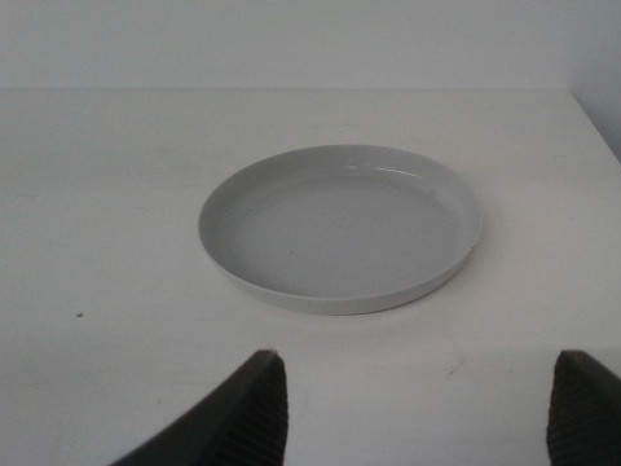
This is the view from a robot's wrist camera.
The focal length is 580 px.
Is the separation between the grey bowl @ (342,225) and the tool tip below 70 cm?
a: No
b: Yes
b
